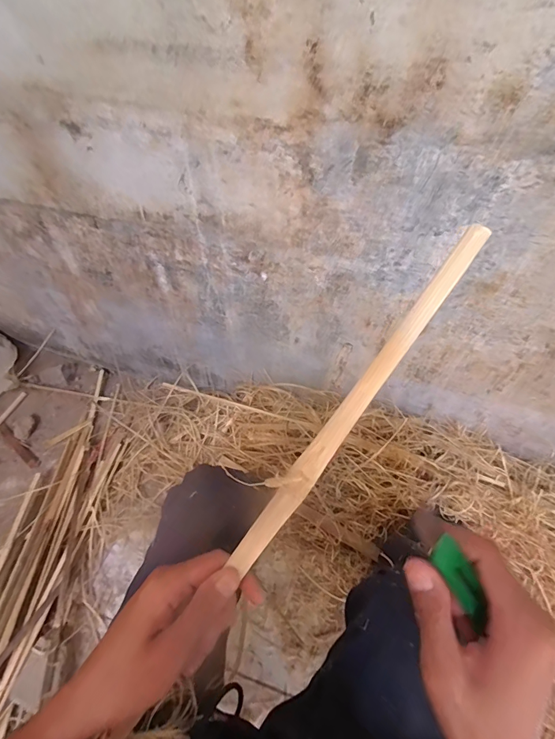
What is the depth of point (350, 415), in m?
0.276
